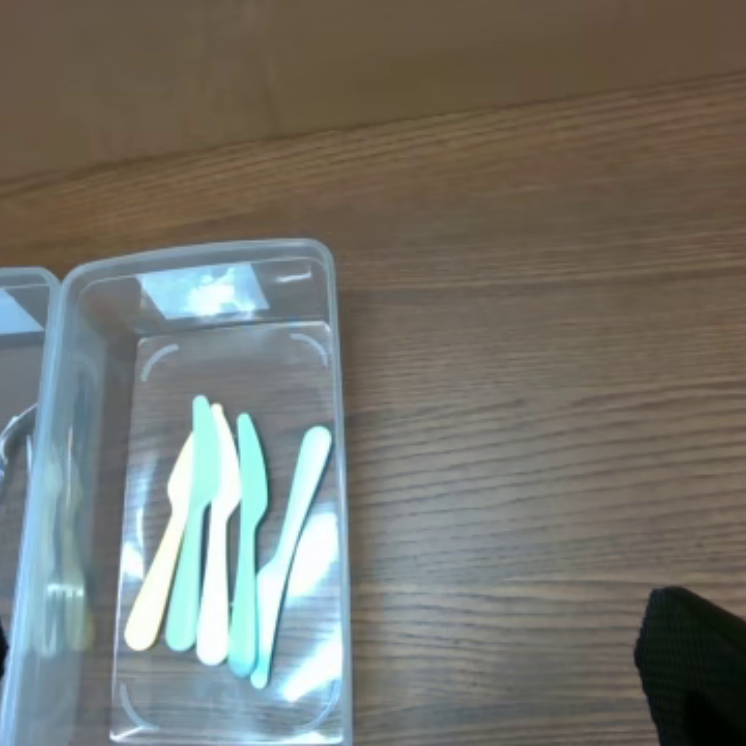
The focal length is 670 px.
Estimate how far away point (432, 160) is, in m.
0.56
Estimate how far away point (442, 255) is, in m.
0.52
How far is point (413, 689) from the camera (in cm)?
41.7
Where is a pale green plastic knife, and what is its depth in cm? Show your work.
Location: (185, 597)
Edges: (180, 651), (210, 406)
Size in the image = √((210 − 180)² + (651 − 406)²) = 247 px
Actual size ≈ 16.8 cm
Distance from the camera = focal length × actual size ÷ size in the image = 670 × 16.8 ÷ 247 = 45.6 cm
